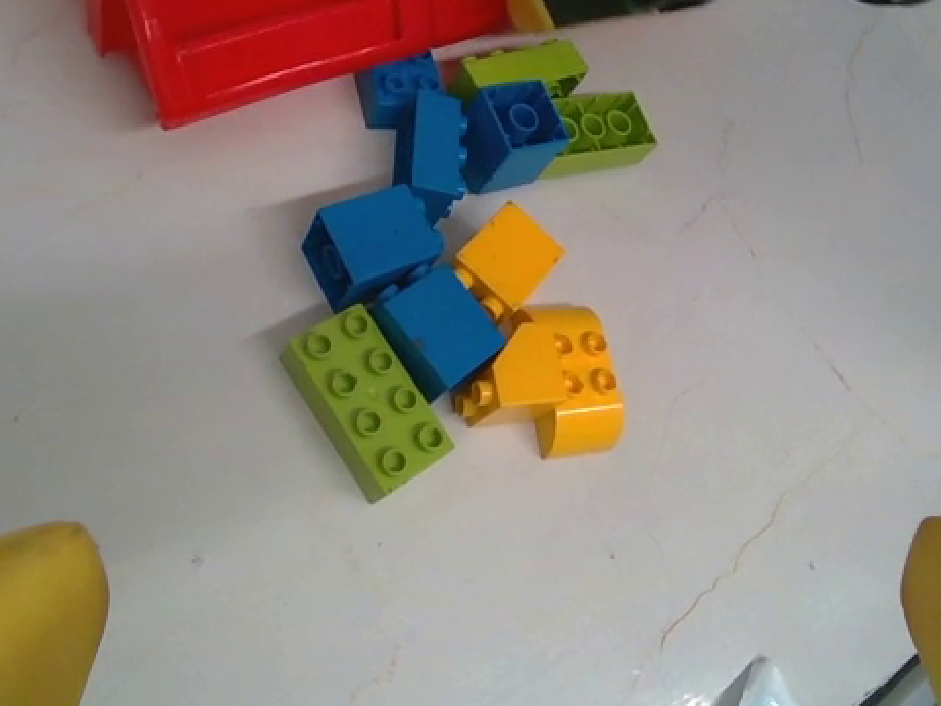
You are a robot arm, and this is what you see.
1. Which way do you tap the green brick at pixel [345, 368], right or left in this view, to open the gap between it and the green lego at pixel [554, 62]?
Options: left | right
left
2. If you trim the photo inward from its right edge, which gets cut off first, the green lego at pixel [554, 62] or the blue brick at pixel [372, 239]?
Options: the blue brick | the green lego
the green lego
